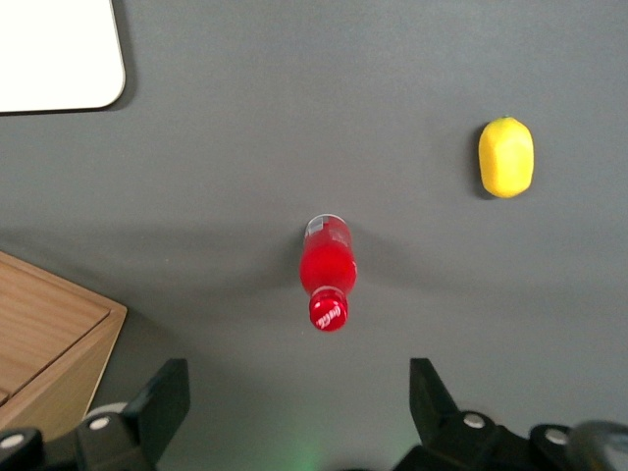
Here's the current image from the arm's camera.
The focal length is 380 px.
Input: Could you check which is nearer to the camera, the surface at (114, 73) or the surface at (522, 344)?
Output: the surface at (114, 73)
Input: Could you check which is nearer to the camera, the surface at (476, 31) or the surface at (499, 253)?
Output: the surface at (476, 31)
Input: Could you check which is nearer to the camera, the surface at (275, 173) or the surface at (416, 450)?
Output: the surface at (416, 450)
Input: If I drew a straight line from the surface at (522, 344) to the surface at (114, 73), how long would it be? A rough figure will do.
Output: 575 mm
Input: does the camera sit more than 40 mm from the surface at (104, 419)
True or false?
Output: true
